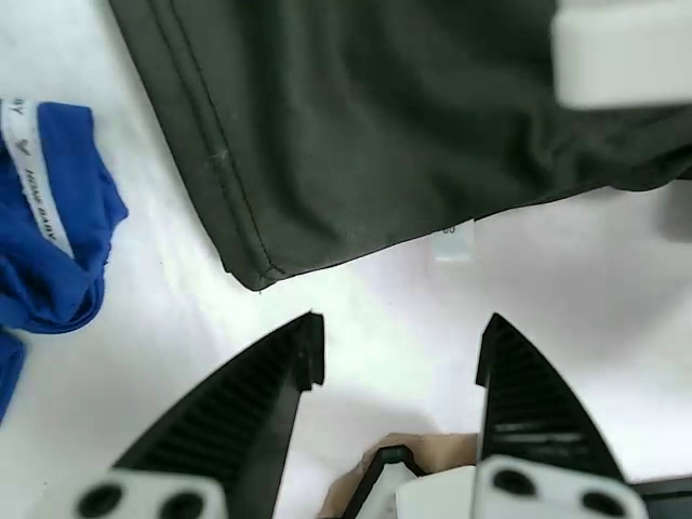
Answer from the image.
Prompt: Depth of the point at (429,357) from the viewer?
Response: 229 mm

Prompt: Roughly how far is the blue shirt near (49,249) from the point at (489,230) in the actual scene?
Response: 170 mm

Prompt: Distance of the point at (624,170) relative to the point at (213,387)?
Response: 161 mm

